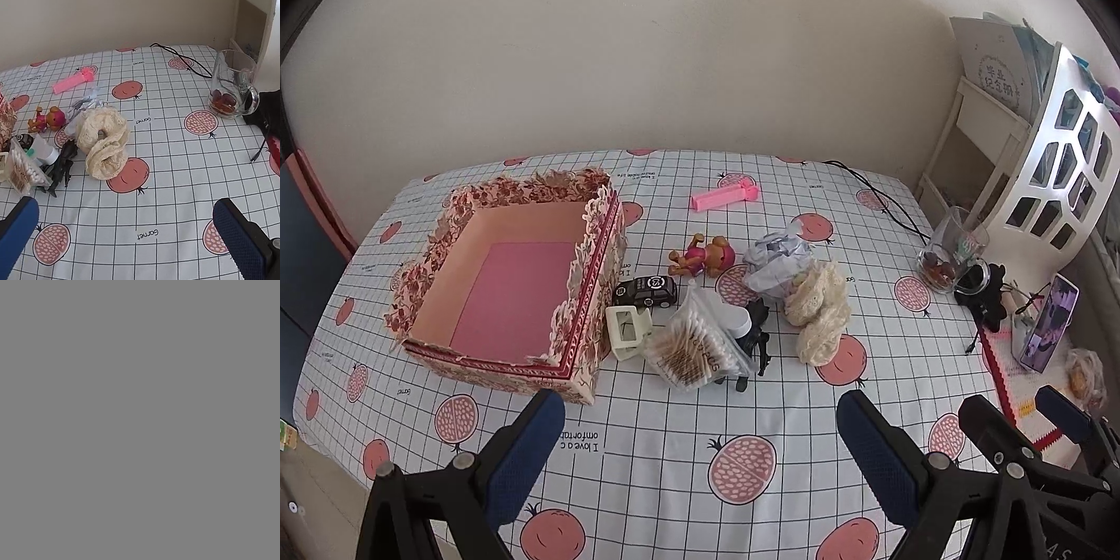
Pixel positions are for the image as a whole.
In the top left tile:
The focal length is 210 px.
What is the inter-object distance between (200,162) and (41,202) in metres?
0.274

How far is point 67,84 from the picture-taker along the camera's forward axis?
0.478 meters

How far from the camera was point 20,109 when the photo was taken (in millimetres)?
464

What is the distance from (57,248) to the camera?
0.263 meters

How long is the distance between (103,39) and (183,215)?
583 millimetres

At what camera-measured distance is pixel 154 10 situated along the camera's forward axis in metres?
0.557

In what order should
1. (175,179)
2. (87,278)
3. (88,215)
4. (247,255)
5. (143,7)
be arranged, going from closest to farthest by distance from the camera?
(247,255), (87,278), (88,215), (175,179), (143,7)

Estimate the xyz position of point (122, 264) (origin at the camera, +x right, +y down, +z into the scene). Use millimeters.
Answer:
(-21, 170, 251)

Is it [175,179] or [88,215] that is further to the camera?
[175,179]

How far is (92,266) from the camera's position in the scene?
0.249 meters

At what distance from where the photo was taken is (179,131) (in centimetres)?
38.6

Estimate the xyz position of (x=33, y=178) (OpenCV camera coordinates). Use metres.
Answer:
(-0.159, 0.059, 0.282)

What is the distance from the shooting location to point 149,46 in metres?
0.599

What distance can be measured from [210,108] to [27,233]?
40.4 centimetres

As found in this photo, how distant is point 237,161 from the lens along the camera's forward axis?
1.108ft

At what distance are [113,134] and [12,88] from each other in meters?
0.417

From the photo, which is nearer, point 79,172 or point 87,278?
point 87,278
